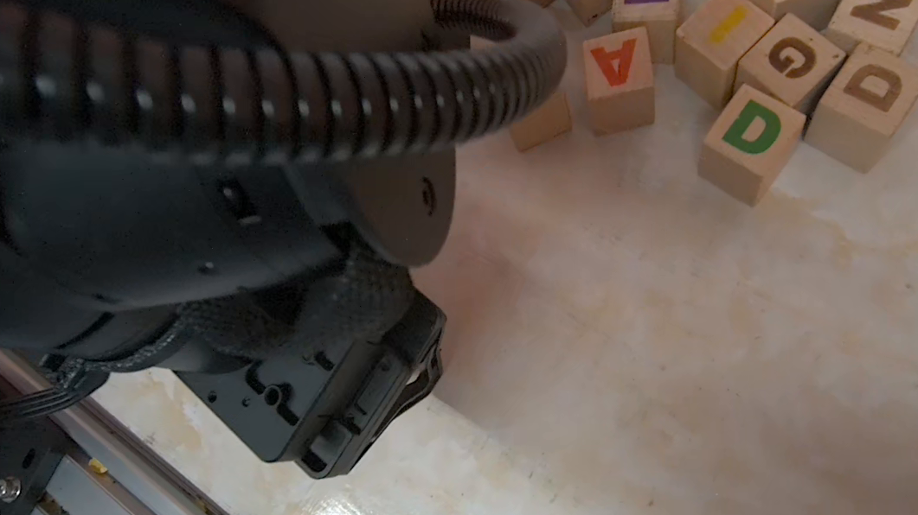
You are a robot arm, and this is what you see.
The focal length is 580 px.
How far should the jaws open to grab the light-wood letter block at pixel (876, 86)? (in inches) 1.2 in.
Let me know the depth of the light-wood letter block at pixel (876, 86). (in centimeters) 22.8 cm.
